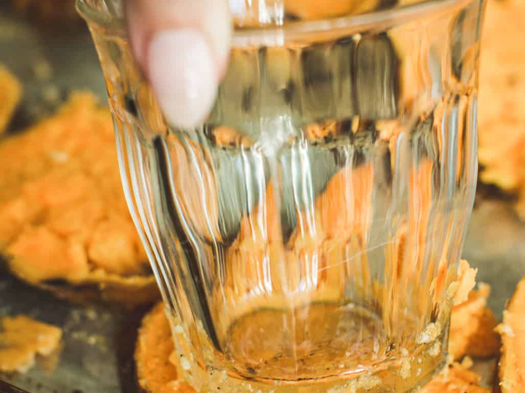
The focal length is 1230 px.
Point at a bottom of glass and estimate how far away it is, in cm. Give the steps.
Pixel: (319, 386)
Opposite edges: (198, 391), (442, 365)
Size in the image = √((442 - 198)² + (391 - 365)²) = 245 px
Real size ≈ 5.0 cm
Distance = focal length × real size / size in the image = 1230 × 5.0 / 245 = 25.1 cm
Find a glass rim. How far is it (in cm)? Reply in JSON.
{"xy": [318, 25], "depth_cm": 21.3}
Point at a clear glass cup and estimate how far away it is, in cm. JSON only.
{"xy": [313, 171], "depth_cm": 25.1}
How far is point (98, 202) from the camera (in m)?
0.330
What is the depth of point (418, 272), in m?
0.257
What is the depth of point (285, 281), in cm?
25.6
